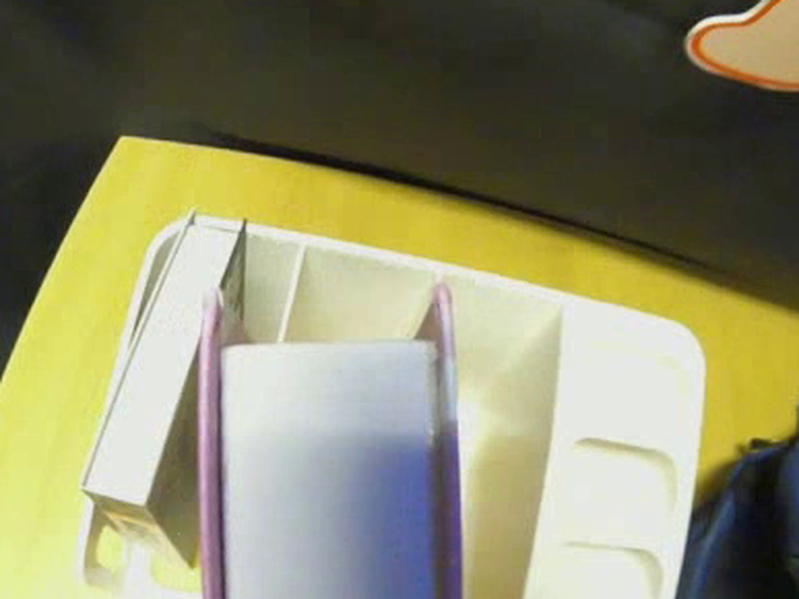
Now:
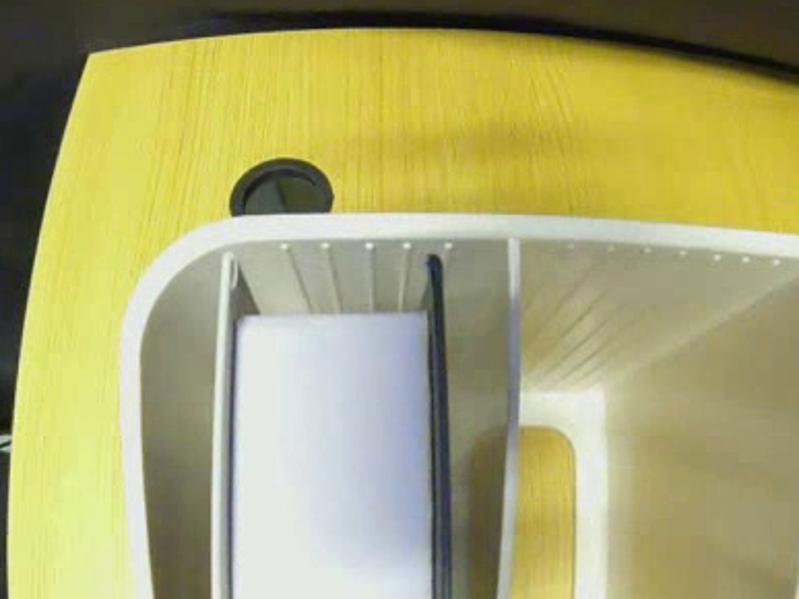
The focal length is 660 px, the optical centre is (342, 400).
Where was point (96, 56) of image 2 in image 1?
[124, 139]
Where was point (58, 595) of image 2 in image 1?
[3, 449]
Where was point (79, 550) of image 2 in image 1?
[29, 422]
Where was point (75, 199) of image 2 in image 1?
[93, 222]
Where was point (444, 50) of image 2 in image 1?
[335, 184]
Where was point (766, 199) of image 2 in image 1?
hidden
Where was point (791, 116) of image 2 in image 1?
[563, 252]
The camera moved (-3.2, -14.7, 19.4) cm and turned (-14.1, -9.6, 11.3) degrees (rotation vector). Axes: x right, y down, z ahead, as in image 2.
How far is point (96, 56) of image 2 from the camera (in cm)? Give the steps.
Same point in image 1: (124, 139)
Lens distortion: too large to triangulate
Estimated depth: about 32.8 cm
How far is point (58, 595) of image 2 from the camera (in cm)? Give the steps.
Same point in image 1: (3, 449)
Lens distortion: too large to triangulate
Estimated depth: about 30.6 cm
